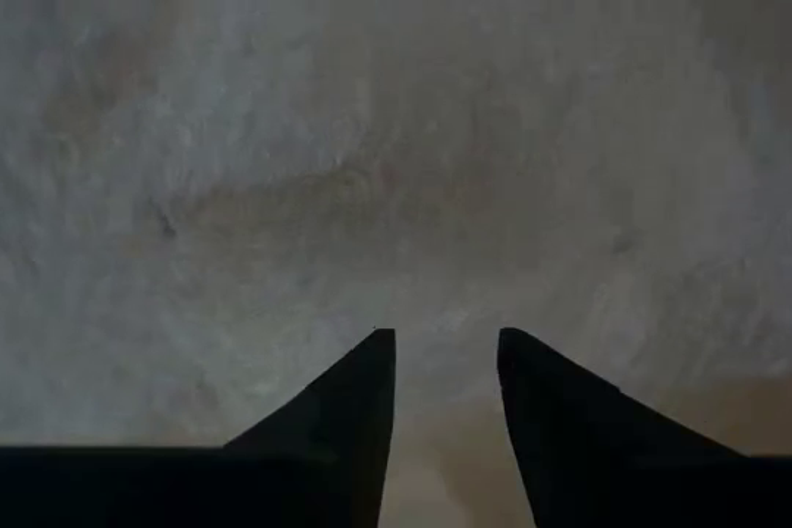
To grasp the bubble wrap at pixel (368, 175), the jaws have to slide left.
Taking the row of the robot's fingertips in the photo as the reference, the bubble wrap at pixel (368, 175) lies above it.
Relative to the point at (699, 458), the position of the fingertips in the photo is higher.
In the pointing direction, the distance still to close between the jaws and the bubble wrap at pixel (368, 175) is 34 millimetres.
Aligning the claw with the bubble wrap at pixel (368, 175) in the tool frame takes 20 millimetres to the left and 33 millimetres up.
